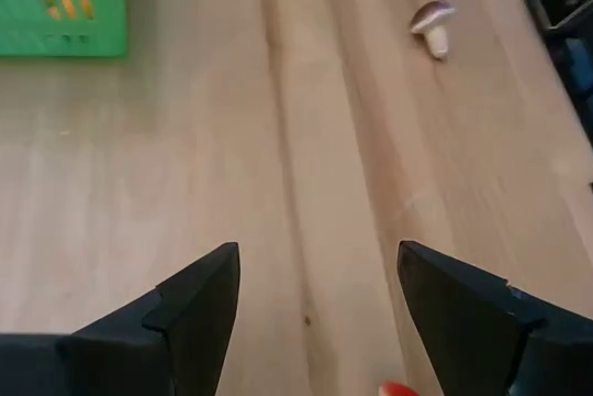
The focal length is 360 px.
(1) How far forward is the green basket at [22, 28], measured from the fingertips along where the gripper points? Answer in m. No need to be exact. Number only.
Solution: 0.08
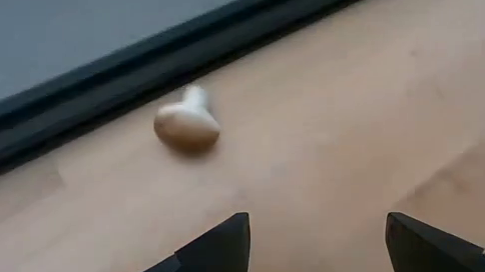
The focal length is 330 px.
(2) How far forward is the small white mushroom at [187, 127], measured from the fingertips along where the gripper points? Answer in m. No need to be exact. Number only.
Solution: 0.06
